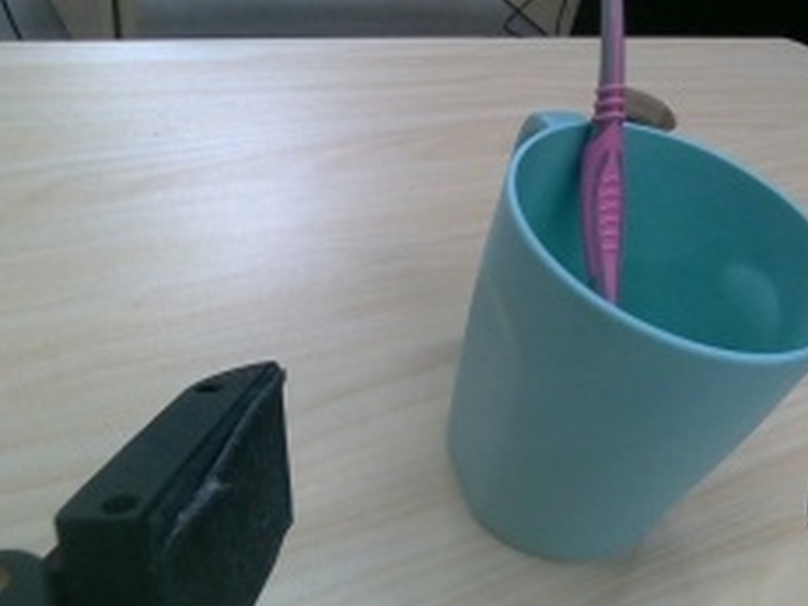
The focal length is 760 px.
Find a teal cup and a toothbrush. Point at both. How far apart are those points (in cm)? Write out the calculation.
Teal cup: pixel (610, 394), depth ≈ 16.5 cm
Toothbrush: pixel (596, 204), depth ≈ 20.5 cm
Offset across the image ≈ 4.9 cm
Depth offset = 20.5 - 16.5 = 4.0 cm
Total distance = sqrt(offset across the image^2 + depth offset^2) = sqrt(4.9^2 + 4.0^2) = 6.3 cm
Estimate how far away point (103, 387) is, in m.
0.227
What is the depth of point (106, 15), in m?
1.337
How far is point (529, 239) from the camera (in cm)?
16.0
